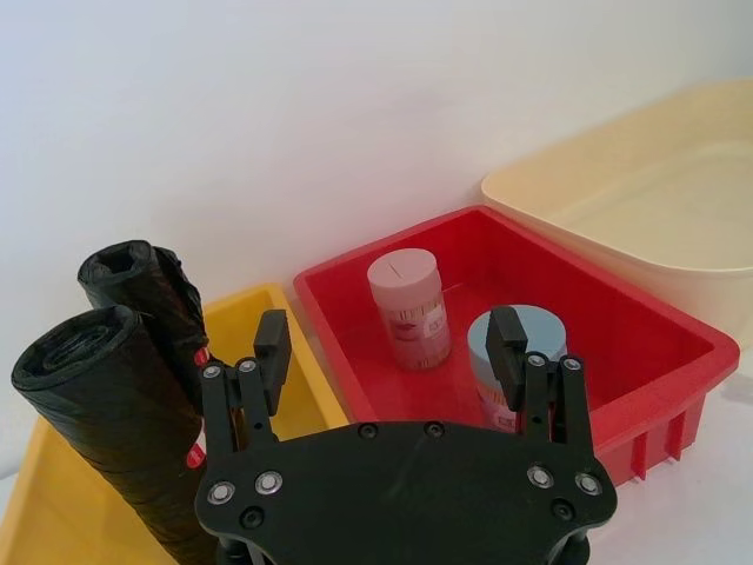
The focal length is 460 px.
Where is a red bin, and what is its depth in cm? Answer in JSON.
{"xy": [659, 401], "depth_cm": 20.8}
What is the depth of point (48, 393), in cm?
16.1
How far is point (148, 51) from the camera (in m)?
0.305
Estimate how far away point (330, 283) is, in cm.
39.3
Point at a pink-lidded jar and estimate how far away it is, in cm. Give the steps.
Location: (408, 308)
Endpoints: (397, 251), (426, 369)
Apparent span = √((426 − 397)² + (369 − 251)²) = 122 px
Actual span ≈ 9.1 cm
Distance from the camera = focal length × actual span ÷ apparent span = 460 × 9.1 ÷ 122 = 34.3 cm
